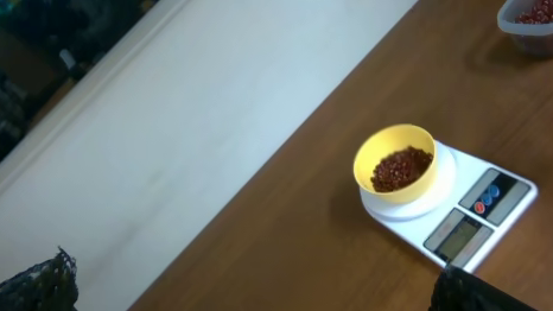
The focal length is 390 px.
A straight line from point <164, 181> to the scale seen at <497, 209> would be 57.7 cm long.
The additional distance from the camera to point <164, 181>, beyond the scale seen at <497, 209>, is 27.9 cm.
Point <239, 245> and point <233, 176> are 16.0 cm apart.
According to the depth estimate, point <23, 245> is 68.6 cm from the camera.
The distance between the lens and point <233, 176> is 84.5 cm.
